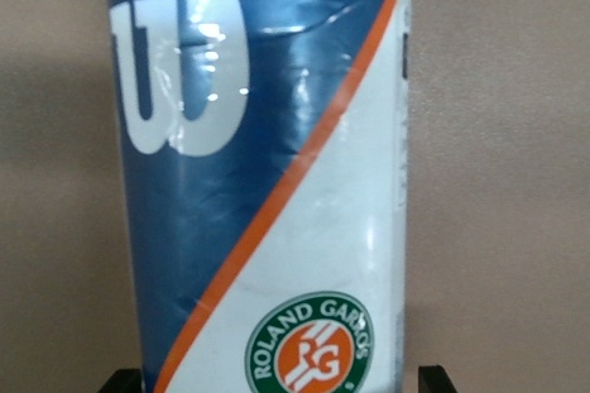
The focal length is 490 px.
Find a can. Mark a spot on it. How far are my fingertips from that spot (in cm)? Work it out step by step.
Where the fingertips would meet: pixel (281, 378), depth ~ 16.4 cm
Can: pixel (258, 8), depth ~ 9.4 cm
Forward = object depth - fingertip depth = 9.4 - 16.4 = -7.0 cm
Right of the fingertips ~ 0.0 cm
Down from the fingertips ~ -9.7 cm
Distance = sqrt(forward**2 + right**2 + down**2) = sqrt((-7.0)**2 + 0.0**2 + (-9.7)**2) = 12.0 cm
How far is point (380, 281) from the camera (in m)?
0.12
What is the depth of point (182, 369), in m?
0.11
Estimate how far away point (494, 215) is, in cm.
17.8
